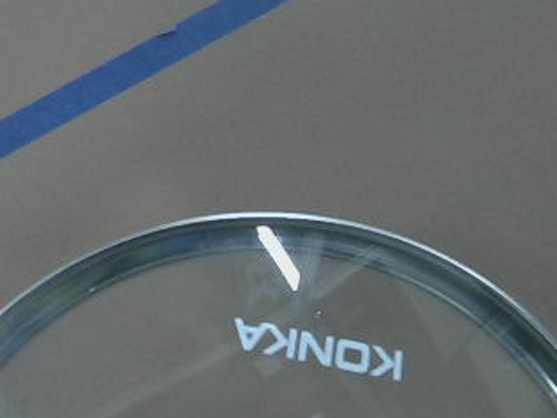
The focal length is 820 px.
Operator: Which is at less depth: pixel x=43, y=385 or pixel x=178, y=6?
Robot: pixel x=43, y=385
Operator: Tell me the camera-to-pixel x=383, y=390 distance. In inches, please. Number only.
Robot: 8.5
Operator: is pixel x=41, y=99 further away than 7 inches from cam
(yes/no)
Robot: Yes.
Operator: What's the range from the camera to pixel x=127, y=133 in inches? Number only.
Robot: 9.3
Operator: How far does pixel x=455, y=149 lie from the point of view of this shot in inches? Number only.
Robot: 9.7
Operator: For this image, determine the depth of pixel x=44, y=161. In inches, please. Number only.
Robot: 9.2
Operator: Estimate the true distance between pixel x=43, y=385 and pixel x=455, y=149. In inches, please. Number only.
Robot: 5.3
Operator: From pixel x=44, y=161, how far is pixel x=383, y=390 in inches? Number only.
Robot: 4.5
